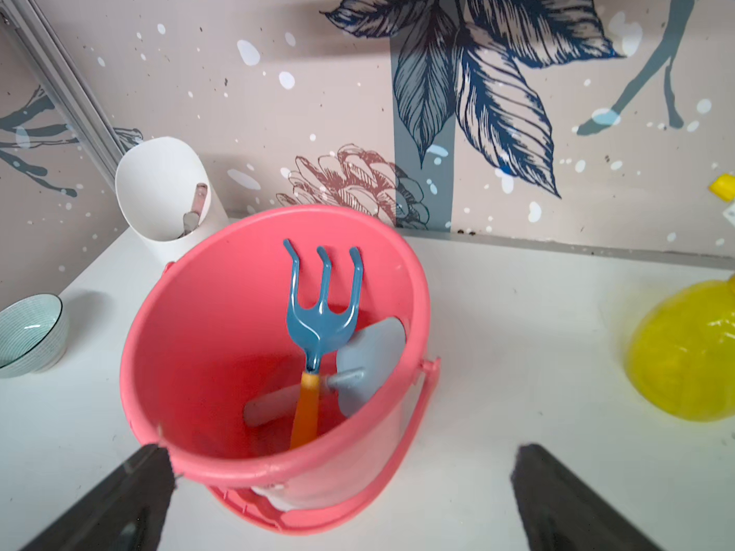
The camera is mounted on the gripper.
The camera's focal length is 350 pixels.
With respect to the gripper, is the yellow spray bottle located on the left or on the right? Right.
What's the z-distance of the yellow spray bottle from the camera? 27cm.
